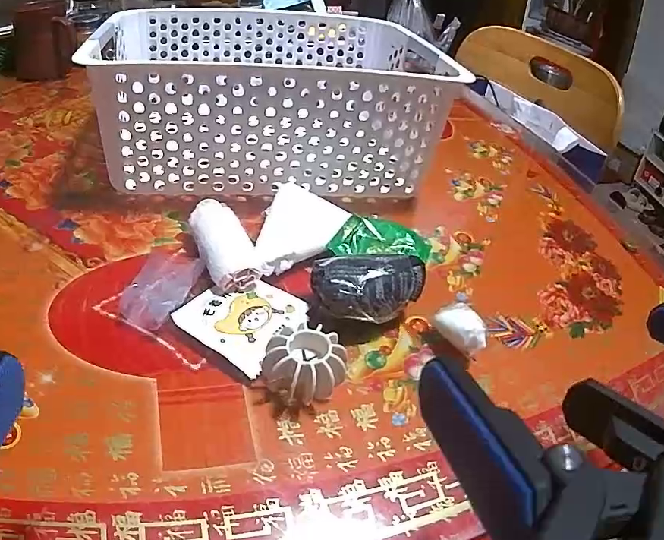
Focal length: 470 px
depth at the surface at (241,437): 0.224 meters
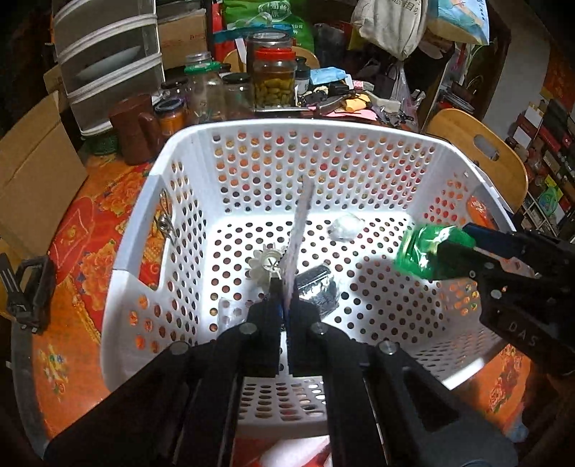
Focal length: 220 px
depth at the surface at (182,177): 0.166 meters
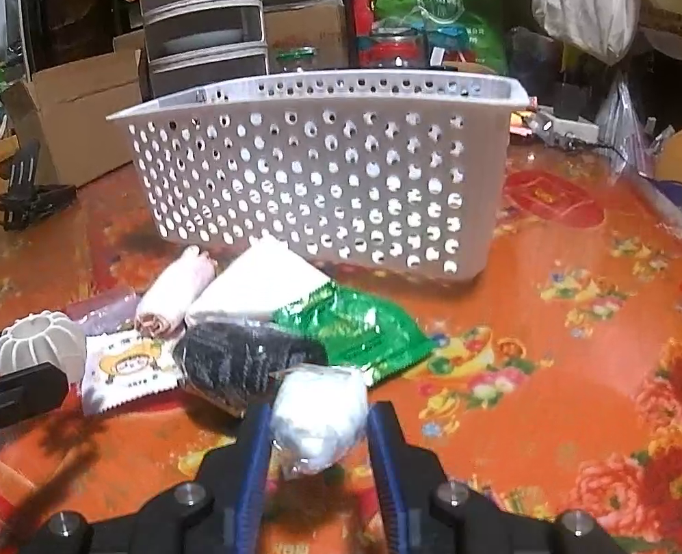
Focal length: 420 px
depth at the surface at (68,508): 0.138 meters
